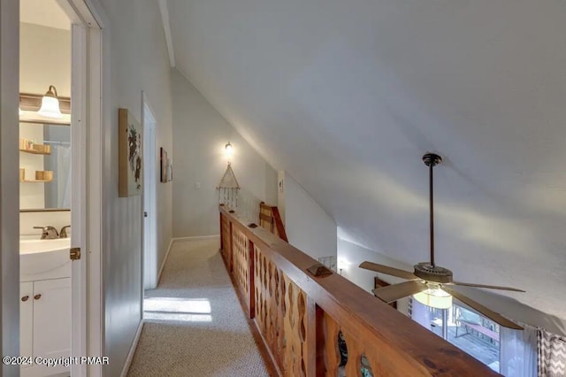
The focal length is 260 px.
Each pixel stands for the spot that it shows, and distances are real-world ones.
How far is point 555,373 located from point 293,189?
13.9ft

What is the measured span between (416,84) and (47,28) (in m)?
2.59

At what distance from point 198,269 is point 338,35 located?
3.30 meters

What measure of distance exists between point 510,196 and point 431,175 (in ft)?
1.61

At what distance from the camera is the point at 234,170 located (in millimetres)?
6098

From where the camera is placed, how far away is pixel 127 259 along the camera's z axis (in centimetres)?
177

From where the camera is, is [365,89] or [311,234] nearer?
[365,89]

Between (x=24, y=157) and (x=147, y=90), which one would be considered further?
(x=147, y=90)

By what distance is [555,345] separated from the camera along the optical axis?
8.82 feet

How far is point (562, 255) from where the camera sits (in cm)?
187

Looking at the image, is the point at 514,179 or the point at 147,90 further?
the point at 147,90

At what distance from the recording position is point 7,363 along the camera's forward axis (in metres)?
0.66

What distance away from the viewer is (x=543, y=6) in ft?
2.92

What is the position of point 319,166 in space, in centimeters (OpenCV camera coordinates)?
(52, -31, 363)

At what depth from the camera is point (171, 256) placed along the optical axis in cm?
432

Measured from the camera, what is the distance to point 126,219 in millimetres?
1736

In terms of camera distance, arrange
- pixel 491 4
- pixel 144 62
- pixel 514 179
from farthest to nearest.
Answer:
pixel 144 62 > pixel 514 179 > pixel 491 4

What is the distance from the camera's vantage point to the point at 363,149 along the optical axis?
2.44 meters

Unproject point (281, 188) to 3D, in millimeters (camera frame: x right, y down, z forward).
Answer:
(-29, -10, 5508)

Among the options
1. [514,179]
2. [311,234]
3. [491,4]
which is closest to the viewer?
[491,4]

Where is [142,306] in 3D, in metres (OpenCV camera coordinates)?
(-1.21, 1.02, 2.20)

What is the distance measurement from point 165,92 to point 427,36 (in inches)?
170

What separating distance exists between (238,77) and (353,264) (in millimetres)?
4616
